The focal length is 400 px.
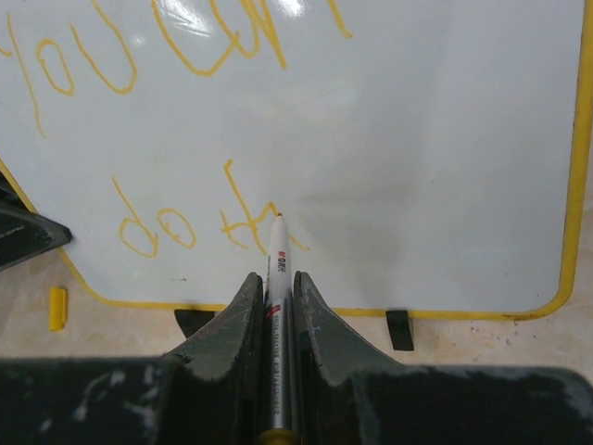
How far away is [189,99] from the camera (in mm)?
206

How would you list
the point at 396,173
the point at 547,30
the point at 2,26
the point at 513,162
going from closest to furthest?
the point at 547,30
the point at 513,162
the point at 396,173
the point at 2,26

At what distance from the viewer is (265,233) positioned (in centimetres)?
24.1

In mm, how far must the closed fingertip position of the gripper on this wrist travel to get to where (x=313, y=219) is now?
81

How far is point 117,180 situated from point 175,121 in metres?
0.068

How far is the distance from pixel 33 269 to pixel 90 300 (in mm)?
96

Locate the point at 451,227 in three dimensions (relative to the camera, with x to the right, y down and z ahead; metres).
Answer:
(0.078, 0.003, 0.201)

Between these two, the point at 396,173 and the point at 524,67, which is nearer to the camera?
the point at 524,67

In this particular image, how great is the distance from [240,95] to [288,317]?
12.2 centimetres

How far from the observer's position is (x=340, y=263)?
23.7 cm

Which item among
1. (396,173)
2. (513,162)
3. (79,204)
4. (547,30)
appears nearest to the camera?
(547,30)

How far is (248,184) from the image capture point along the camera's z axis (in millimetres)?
225

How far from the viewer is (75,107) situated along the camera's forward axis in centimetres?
23.1

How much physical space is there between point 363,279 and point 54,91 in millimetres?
211

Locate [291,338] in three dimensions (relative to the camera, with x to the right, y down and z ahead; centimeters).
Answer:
(-0.1, 3.1, 10.6)

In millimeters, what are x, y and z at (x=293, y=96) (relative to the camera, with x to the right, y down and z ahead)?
(-2, -59, 188)

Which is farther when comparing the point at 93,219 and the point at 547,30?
the point at 93,219

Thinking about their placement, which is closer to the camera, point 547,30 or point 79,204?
point 547,30

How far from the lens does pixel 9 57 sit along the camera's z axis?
225 mm

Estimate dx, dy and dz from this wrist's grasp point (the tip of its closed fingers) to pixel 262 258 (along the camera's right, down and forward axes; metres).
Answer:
(-0.016, 0.001, 0.105)

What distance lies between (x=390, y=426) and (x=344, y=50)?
0.165m

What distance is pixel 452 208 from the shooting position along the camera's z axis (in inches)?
7.67

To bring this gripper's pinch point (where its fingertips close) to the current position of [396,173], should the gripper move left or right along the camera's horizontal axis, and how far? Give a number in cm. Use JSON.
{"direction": "right", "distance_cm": 5.3}

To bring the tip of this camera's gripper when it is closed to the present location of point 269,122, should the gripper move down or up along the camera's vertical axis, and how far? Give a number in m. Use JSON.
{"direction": "up", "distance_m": 0.071}

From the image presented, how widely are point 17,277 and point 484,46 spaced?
1.555 feet

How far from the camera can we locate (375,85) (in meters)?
0.173

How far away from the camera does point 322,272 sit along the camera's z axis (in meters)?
0.245
